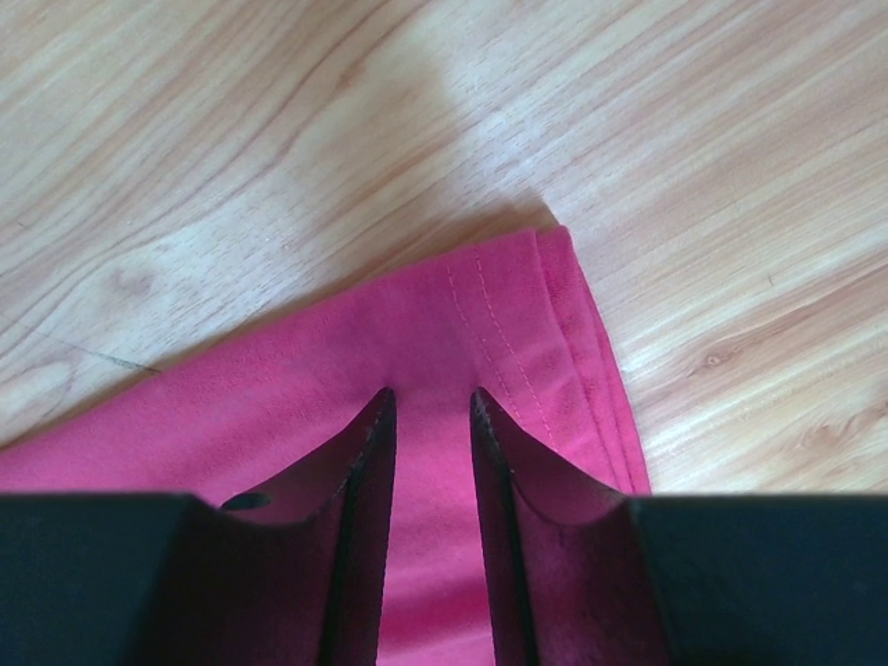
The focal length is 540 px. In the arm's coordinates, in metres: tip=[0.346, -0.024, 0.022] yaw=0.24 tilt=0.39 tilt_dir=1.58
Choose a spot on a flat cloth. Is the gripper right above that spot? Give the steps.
Flat cloth: pixel (458, 333)
Spot straight below the gripper: (433, 402)
Offset right in the image ≈ 0.007 m
Offset up in the image ≈ 0.023 m
Image right, in the arm's axes = (cos(yaw), sin(yaw)) = (cos(0.24), sin(0.24)) = (0.971, 0.238)
Image up, in the arm's axes = (-sin(yaw), cos(yaw)) = (-0.238, 0.971)
Move = offset right × image right + offset up × image up = 0.007 × (0.971, 0.238) + 0.023 × (-0.238, 0.971) = (0.001, 0.024) m
Target = tip + move = (0.346, -0.024) + (0.001, 0.024) = (0.347, 0.000) m
Distance to move = √(0.001² + 0.024²) = 0.024 m
Lined up (within 0.02 m)? 0.024 ≥ 0.02, so no
